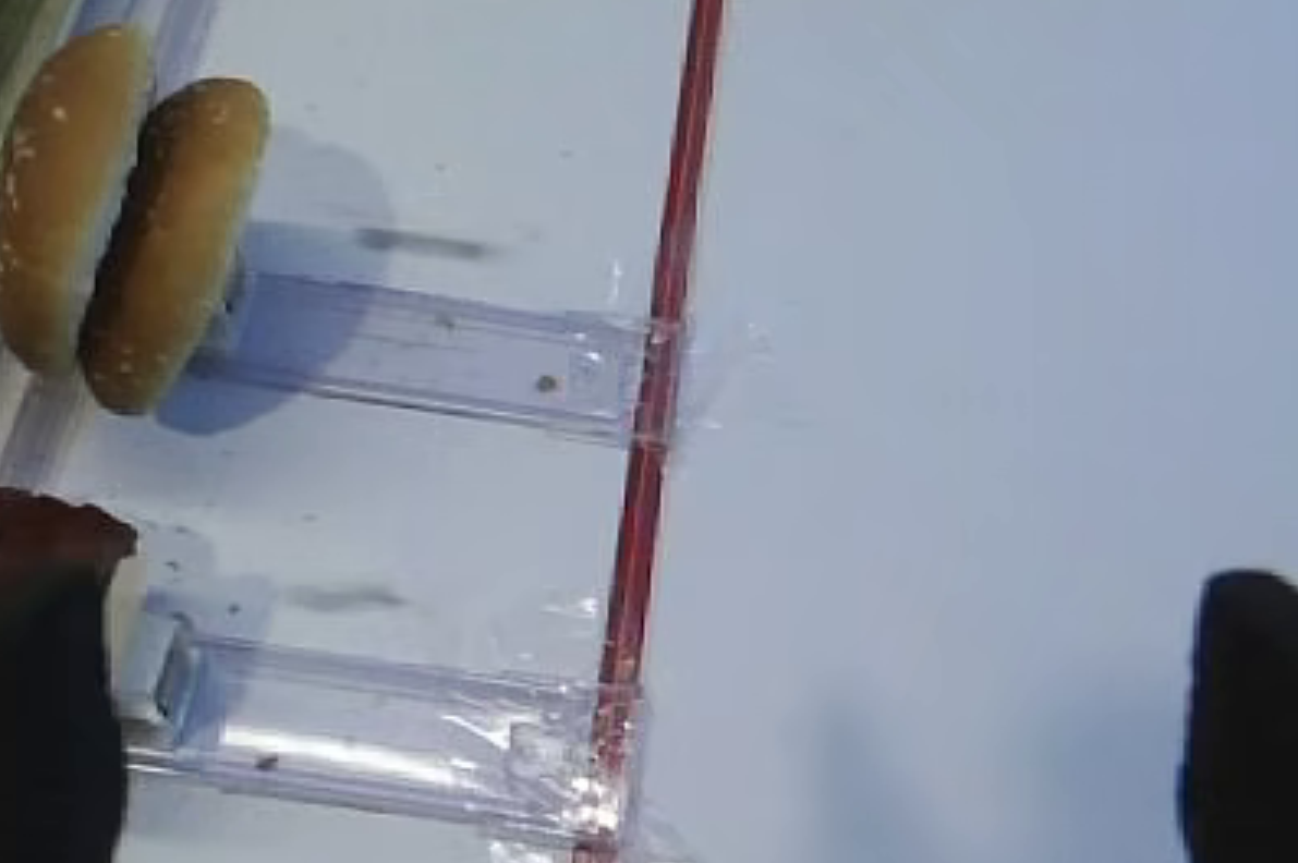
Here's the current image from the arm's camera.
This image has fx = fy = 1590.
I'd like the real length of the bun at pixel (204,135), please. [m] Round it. 0.09
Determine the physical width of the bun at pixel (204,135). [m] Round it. 0.03
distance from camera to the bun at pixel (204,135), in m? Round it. 0.40
